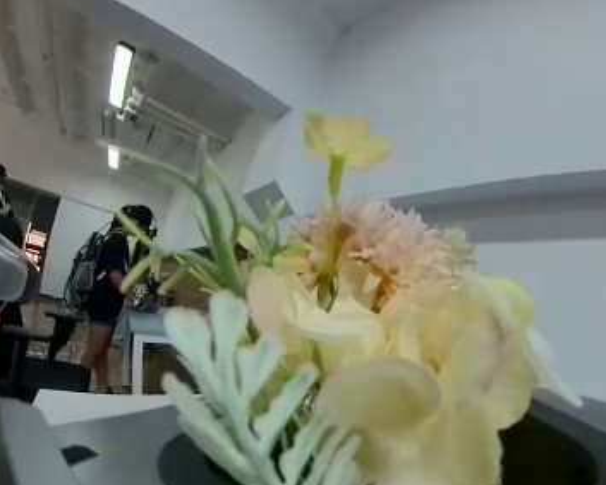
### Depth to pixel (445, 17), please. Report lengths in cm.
Around 97.1 cm.

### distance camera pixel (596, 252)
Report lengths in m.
Close to 0.410 m.

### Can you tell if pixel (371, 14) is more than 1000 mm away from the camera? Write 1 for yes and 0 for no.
1

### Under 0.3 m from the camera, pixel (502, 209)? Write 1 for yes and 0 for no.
0

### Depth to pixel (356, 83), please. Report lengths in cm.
It's 136.5 cm away.

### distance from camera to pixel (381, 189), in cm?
Close to 98.2 cm.

